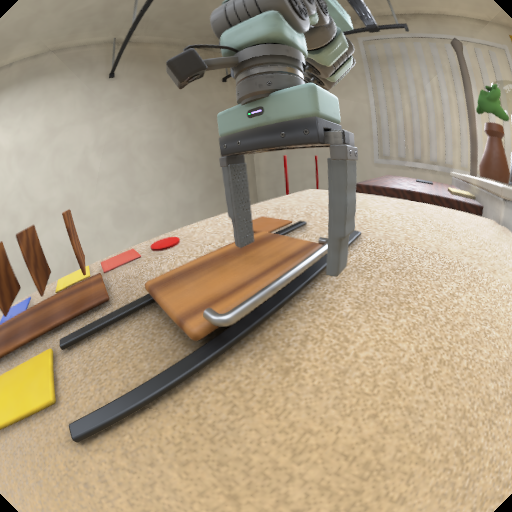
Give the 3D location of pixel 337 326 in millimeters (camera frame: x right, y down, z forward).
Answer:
(78, 68, 184)

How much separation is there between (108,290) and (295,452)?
336mm

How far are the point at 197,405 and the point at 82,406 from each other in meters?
0.111

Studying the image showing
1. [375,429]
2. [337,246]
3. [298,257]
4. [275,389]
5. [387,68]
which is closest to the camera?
[375,429]

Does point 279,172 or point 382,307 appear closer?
point 382,307

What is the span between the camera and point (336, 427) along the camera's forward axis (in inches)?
3.83

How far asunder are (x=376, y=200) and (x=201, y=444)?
2.743 ft

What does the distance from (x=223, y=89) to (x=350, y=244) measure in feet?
11.790

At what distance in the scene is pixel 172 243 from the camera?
430mm

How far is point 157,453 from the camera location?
0.275 feet

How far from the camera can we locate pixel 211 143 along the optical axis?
282.2cm

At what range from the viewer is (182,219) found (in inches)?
111.47

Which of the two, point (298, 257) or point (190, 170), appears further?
point (190, 170)

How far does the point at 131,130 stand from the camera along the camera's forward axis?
6.380 feet

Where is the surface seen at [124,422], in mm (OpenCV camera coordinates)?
(-99, 126, 101)

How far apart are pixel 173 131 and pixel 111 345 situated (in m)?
2.965

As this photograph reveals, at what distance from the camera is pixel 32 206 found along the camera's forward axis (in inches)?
51.45

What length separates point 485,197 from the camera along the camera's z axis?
1.696 feet

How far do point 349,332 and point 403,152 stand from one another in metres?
2.661

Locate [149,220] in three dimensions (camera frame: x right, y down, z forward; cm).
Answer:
(-138.6, -46.2, 247.5)

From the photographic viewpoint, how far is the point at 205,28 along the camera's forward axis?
1546mm

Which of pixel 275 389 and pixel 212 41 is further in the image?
pixel 212 41

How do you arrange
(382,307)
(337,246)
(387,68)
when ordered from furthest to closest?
(387,68), (382,307), (337,246)
